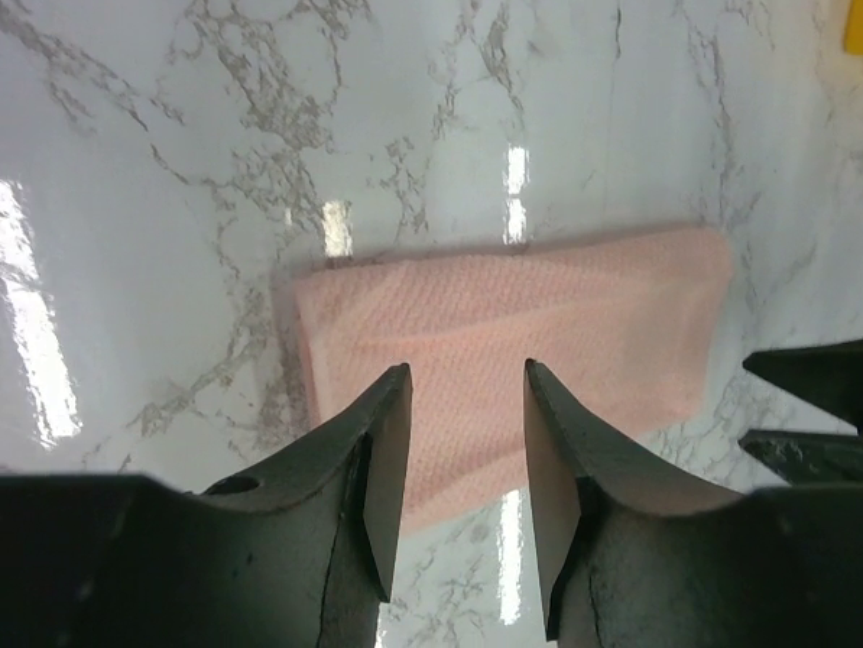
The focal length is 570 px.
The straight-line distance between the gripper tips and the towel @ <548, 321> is 0.153 meters.
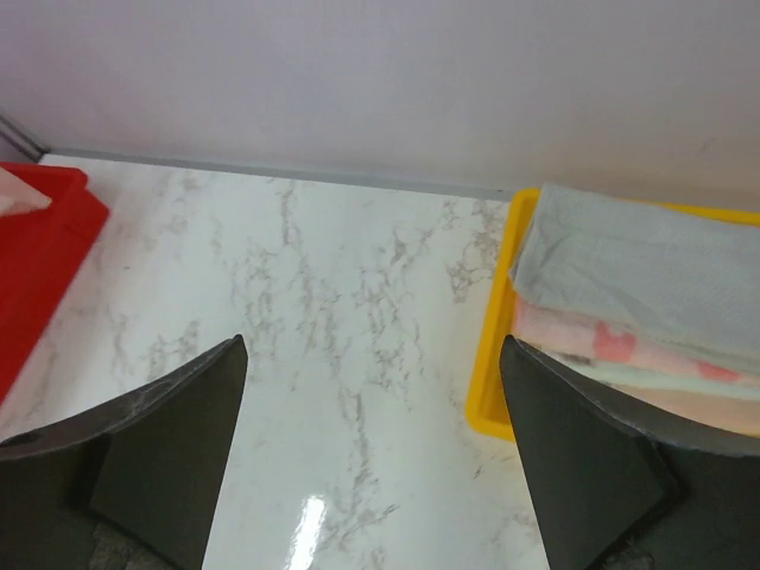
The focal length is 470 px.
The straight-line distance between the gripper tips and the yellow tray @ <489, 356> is 0.276 meters.
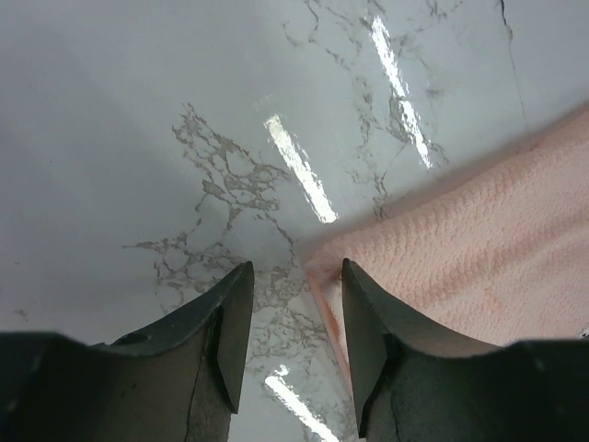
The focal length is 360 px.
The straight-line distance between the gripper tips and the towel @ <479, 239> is 0.106 meters.
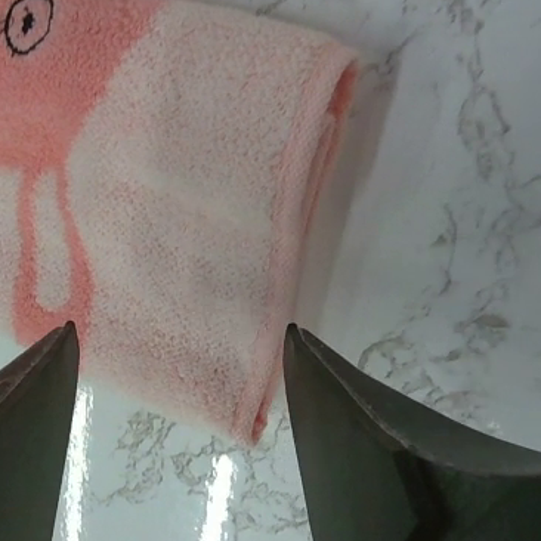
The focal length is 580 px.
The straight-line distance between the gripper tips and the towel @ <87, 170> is 0.065 meters.
